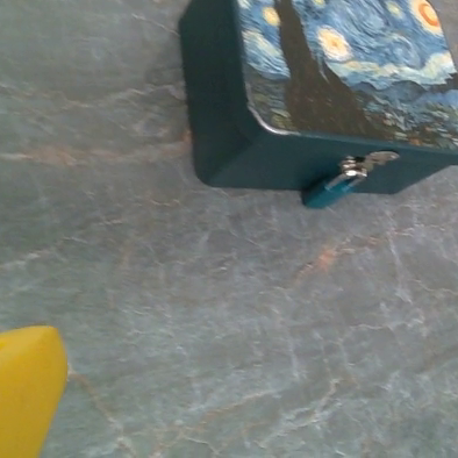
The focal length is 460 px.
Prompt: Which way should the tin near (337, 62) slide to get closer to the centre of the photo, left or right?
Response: Left

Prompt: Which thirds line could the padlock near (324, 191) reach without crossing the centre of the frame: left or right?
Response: Right

